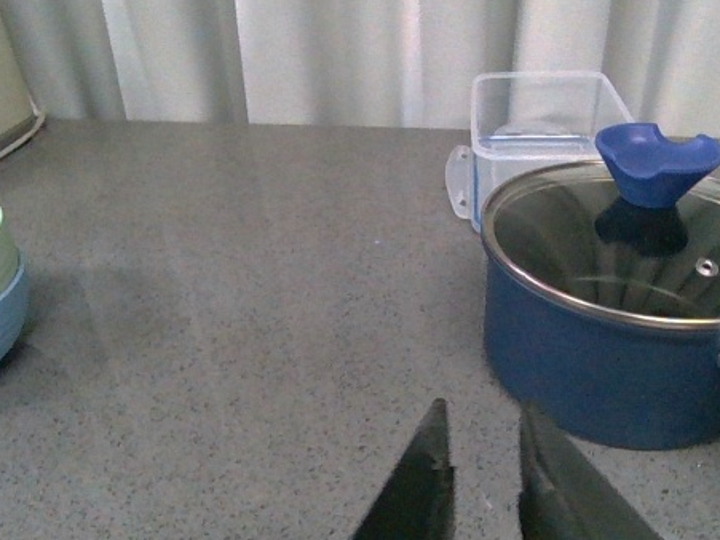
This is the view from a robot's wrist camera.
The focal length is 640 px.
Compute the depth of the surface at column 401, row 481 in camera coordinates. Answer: 7.9 cm
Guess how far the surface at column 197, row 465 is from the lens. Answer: 33.2 cm
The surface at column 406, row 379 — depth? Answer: 37.8 cm
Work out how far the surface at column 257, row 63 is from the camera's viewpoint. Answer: 72.8 cm
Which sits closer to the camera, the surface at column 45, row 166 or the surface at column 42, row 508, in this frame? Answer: the surface at column 42, row 508
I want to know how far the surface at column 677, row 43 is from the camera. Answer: 63.8 cm
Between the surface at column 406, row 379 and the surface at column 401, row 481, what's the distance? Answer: 30.2 cm
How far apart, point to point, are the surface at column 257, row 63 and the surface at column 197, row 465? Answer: 51.9 cm
